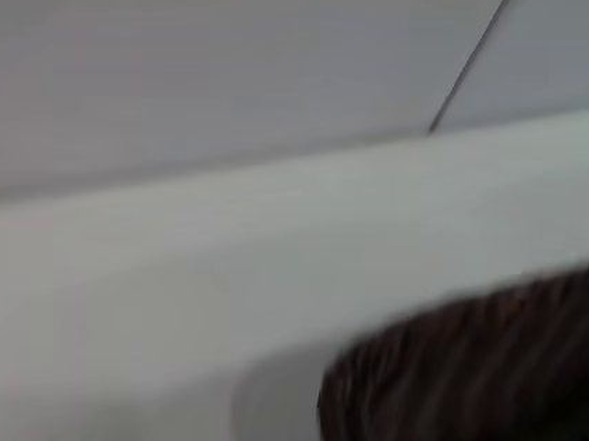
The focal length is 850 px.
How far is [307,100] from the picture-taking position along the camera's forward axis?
51.8cm

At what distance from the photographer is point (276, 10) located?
0.438 meters

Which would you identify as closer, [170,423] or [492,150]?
[170,423]

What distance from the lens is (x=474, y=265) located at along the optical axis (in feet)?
1.852

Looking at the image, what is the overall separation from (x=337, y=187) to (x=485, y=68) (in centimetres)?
12.3

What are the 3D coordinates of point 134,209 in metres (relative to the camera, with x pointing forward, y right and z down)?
(0.526, -0.099, -0.007)

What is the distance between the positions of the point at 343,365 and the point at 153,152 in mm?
204

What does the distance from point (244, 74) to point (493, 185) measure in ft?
0.742

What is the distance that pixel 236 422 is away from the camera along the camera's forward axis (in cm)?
46.1

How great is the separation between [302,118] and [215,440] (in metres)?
0.204

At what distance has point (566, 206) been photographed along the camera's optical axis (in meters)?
0.616

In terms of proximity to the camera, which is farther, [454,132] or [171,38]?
[454,132]

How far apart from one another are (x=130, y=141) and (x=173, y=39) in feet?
0.274

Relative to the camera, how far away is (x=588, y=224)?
2.005ft

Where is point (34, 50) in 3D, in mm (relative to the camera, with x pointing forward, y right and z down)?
(408, -122, -80)

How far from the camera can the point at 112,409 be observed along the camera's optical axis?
1.474ft

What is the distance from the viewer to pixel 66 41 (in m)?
0.408

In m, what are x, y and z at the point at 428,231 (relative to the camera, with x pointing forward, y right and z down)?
(0.571, 0.090, 0.008)

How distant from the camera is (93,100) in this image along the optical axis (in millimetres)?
452

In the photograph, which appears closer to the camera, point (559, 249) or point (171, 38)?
point (171, 38)

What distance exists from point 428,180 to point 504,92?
0.080m
